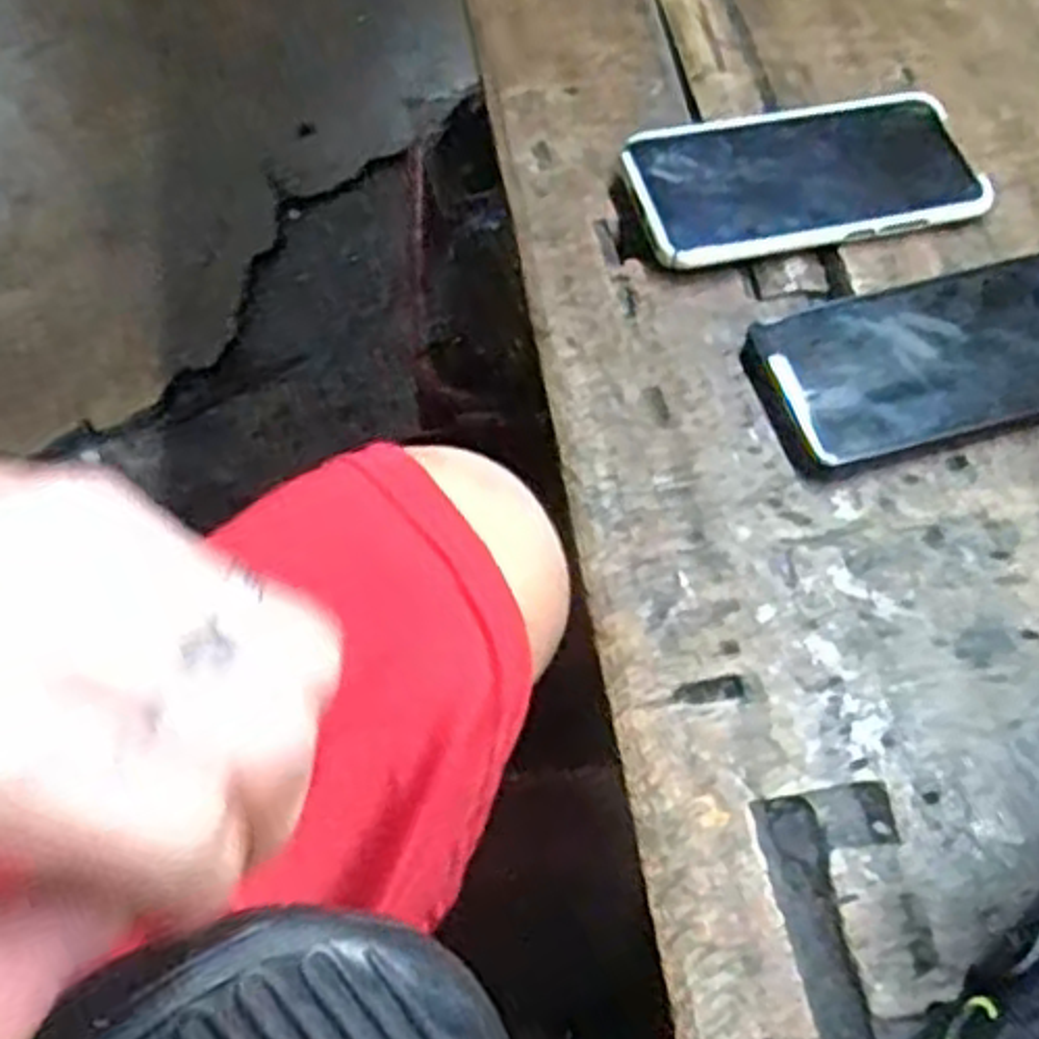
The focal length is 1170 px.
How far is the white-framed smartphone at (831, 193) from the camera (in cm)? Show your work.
Edges: (635, 207), (963, 153)
True size across the line of sight ≈ 15.1 cm
Size in pixels = √((963 − 635)² + (207 − 153)²) = 332 px
Depth = focal length × true size / size in pixels = 1170 × 15.1 / 332 = 53.2 cm
